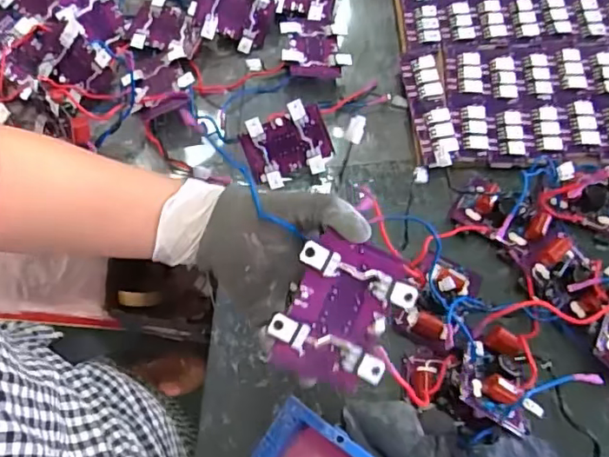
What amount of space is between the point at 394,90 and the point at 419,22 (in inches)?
3.86

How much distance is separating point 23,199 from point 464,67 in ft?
1.80

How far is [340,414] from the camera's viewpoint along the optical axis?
54.5 centimetres

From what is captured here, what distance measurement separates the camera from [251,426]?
55.7 centimetres

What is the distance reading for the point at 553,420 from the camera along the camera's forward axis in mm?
569

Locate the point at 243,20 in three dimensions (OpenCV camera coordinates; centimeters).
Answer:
(-8.2, -27.2, 71.5)

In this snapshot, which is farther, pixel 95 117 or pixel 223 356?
pixel 95 117

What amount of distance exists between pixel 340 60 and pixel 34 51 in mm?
391

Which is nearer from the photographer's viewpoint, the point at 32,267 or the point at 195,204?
the point at 195,204

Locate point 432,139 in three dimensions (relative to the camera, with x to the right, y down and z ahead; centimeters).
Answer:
(14.5, -10.4, 66.4)

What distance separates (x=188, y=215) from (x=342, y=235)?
0.364ft

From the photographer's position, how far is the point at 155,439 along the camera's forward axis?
443mm

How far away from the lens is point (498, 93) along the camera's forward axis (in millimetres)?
695

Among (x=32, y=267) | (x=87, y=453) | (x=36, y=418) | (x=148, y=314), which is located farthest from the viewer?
(x=32, y=267)

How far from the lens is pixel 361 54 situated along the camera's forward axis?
736 millimetres

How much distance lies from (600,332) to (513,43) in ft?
1.21

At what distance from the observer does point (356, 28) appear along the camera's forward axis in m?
0.75

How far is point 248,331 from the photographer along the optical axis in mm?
589

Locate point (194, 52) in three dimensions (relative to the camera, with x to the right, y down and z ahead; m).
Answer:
(-0.144, -0.228, 0.702)

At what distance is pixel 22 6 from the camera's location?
0.69 meters

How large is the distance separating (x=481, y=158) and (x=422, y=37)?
7.06 inches

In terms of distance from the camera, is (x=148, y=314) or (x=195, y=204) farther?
(x=148, y=314)

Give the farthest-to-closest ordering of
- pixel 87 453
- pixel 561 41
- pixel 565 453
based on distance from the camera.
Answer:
pixel 561 41
pixel 565 453
pixel 87 453
